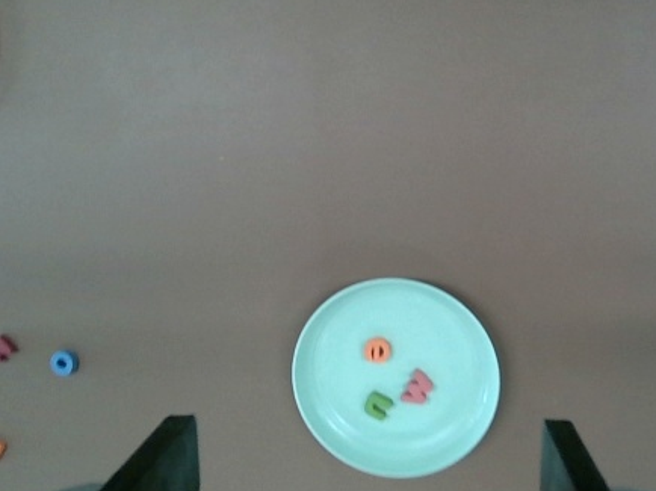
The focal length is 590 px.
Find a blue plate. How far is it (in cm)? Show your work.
Position in the image: (434, 337)
Endpoints: (292, 377), (499, 377)
Span in the image = 499 - 292 = 207 px
Actual span ≈ 19.8 cm
Distance from the camera = focal length × actual span / span in the image = 590 × 19.8 / 207 = 56.4 cm
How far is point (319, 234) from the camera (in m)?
0.565
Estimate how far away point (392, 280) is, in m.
0.543
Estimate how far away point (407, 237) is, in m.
0.557
